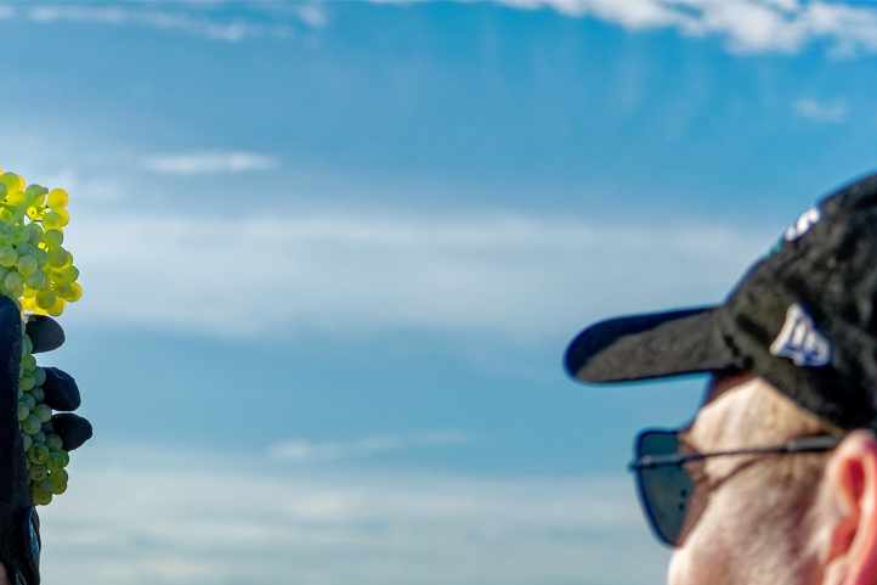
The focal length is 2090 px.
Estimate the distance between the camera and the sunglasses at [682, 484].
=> Looks like 101.9 centimetres.
